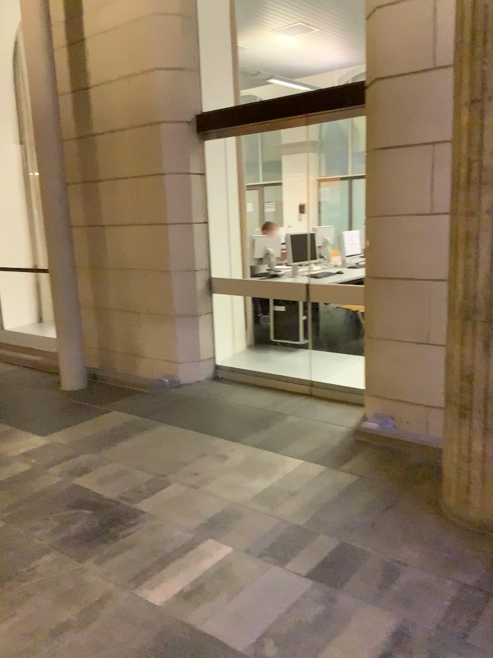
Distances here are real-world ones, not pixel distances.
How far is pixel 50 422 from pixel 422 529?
2673 millimetres

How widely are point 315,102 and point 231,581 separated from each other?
317cm

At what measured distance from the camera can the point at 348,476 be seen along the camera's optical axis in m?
3.09

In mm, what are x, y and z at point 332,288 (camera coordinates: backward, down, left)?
(-4252, -297, -627)

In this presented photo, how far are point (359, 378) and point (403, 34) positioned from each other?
2.37m

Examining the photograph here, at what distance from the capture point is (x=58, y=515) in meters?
2.82

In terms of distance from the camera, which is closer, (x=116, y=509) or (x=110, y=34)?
(x=116, y=509)

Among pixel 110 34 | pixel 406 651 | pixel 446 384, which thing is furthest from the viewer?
pixel 110 34

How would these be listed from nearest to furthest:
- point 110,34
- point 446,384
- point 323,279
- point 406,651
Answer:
1. point 406,651
2. point 446,384
3. point 323,279
4. point 110,34

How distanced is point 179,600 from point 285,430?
173 cm

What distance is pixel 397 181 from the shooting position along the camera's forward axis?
3466 mm

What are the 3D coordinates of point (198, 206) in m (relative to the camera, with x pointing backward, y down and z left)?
(-4.77, -1.00, 0.40)

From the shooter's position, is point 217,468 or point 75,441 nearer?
point 217,468

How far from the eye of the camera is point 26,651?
75.9 inches

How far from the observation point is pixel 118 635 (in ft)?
6.53

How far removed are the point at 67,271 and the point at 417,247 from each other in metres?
2.84

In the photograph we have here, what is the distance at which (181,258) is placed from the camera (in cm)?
482

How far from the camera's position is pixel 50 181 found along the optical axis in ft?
15.4

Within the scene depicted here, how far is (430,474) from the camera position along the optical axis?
3091 mm

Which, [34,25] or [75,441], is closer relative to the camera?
[75,441]

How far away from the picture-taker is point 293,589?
2189mm

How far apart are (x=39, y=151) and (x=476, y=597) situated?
14.1 feet

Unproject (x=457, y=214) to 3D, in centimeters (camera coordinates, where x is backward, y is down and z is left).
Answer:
(-234, -46, -85)
